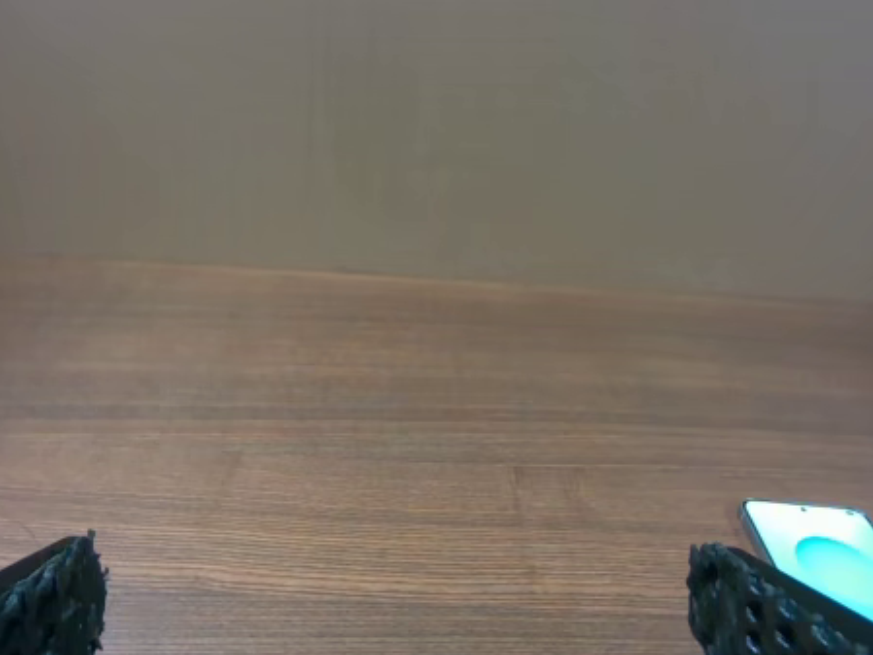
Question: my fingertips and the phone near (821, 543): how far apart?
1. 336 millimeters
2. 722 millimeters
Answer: 1.

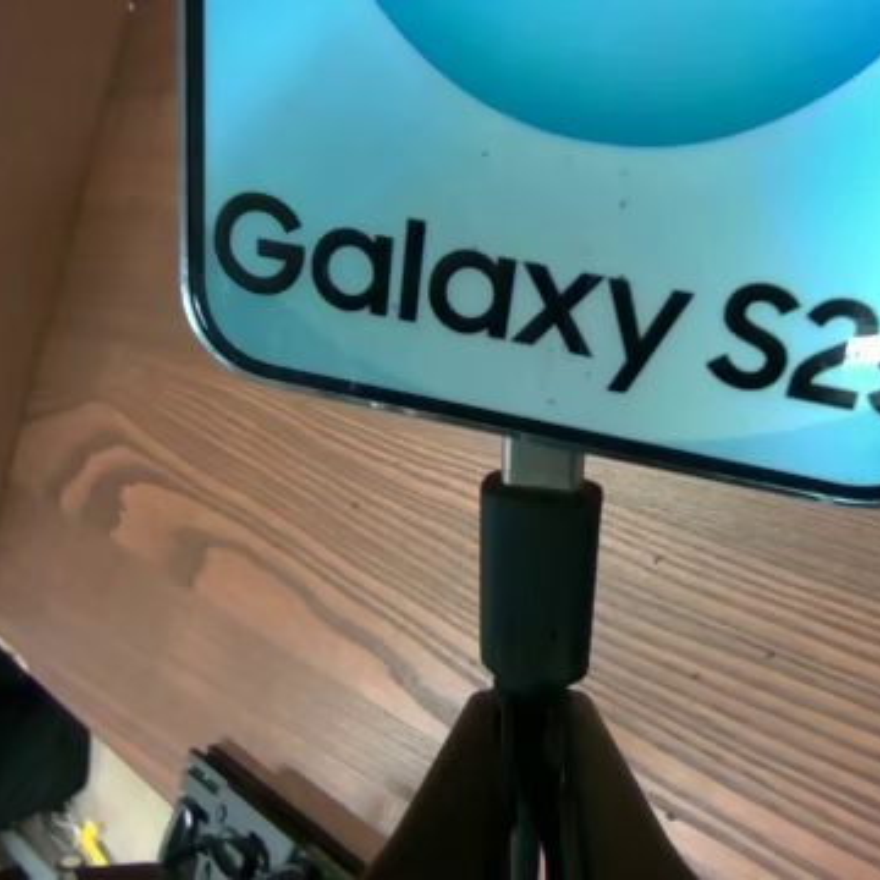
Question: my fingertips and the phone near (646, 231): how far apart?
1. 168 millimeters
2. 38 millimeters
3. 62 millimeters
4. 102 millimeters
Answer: 3.

